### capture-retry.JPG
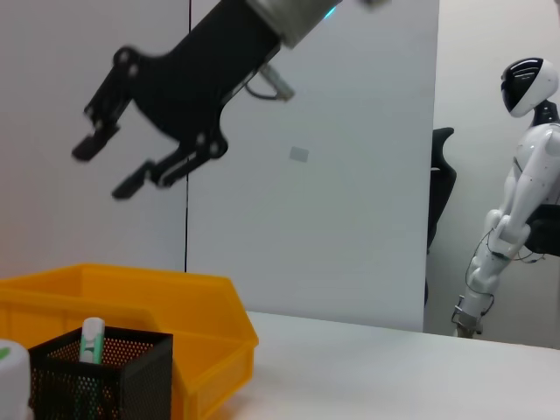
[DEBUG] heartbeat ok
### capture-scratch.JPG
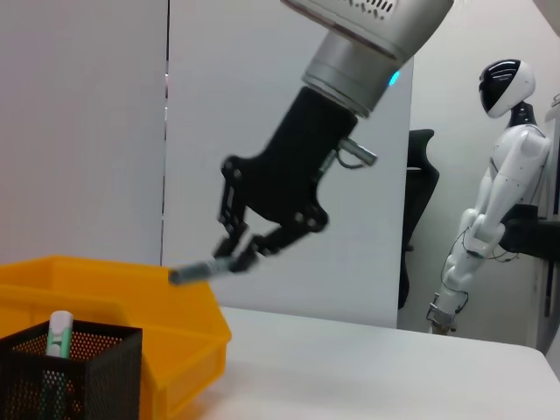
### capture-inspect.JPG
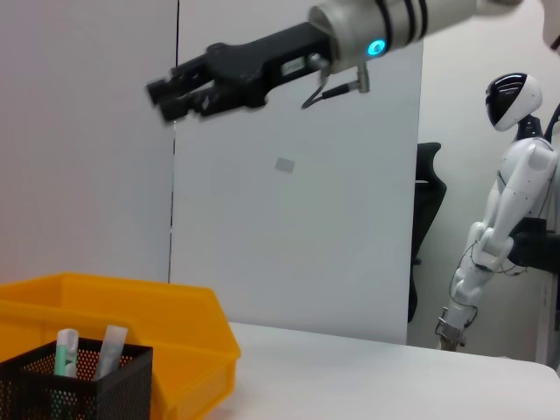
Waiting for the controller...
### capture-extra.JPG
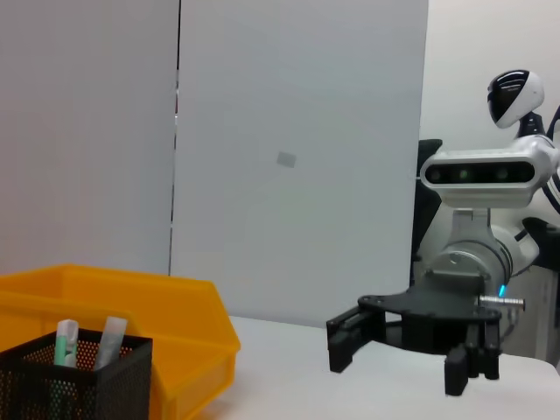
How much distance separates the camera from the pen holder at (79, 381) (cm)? ~31.3 cm.
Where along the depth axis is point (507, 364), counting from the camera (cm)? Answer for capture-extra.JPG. ~70.0 cm.
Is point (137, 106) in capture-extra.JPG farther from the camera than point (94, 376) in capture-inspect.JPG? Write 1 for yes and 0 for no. 1
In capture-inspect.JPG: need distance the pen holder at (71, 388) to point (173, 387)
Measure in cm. ~23.0 cm.
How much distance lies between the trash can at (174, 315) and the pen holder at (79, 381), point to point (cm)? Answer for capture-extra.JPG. ~22.5 cm.
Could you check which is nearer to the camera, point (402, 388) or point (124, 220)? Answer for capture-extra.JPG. Point (402, 388).
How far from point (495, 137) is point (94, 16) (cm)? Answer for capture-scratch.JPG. ~196.5 cm.
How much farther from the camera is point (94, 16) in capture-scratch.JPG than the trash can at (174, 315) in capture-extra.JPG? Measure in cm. 17.5 cm.
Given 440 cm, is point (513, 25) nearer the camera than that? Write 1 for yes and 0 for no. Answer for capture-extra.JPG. 1
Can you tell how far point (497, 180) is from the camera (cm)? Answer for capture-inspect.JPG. ~196.6 cm.
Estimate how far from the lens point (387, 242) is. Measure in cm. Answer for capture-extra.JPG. ~80.7 cm.
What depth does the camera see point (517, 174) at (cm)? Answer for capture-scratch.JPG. ~172.9 cm.
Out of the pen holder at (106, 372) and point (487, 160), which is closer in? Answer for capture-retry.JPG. The pen holder at (106, 372).
